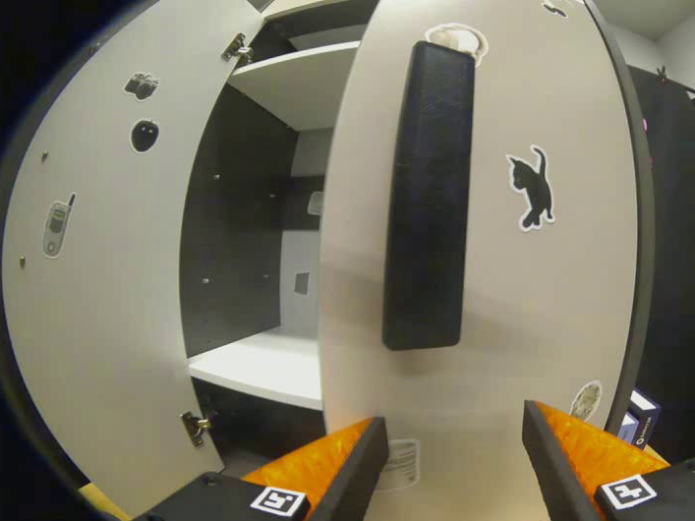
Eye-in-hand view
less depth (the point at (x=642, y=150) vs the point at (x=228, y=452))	the point at (x=642, y=150)
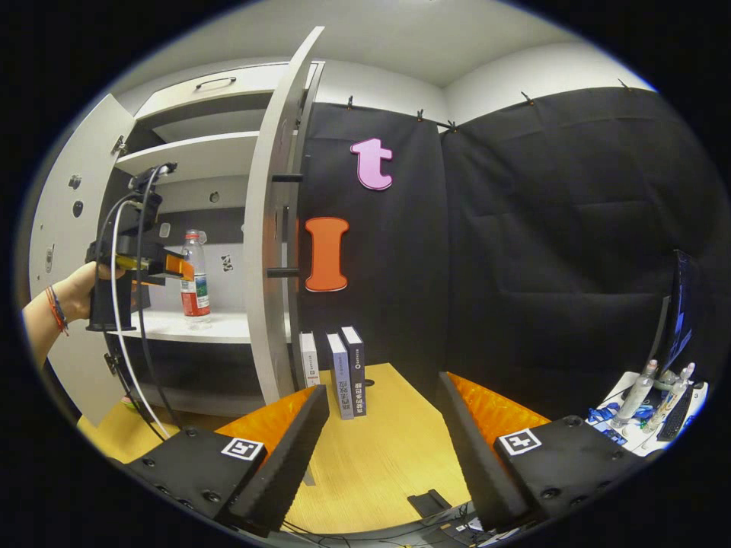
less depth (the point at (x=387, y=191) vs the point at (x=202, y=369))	the point at (x=202, y=369)
